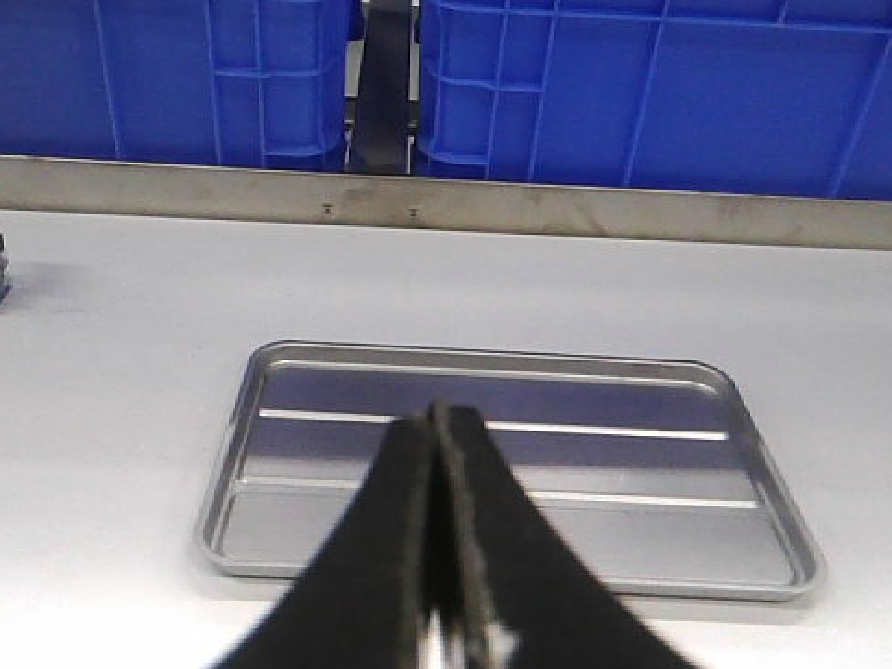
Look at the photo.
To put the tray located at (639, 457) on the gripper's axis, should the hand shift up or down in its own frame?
down
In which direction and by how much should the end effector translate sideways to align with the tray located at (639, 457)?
right by 92 mm
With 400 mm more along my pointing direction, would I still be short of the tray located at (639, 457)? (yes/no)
no
